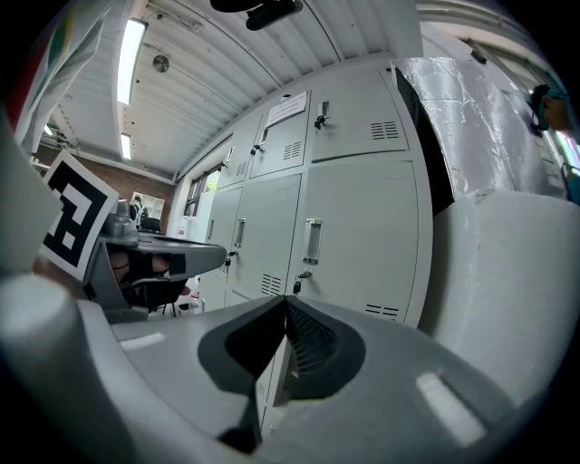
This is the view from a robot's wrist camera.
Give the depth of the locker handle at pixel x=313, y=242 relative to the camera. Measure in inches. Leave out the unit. 12.7
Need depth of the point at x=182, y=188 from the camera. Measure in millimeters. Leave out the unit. 3178
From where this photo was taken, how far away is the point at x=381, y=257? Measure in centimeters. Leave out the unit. 23.9
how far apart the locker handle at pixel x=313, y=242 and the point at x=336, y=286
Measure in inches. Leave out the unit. 4.5
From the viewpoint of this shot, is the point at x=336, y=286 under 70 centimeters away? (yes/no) Yes
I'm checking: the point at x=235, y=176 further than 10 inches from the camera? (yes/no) Yes
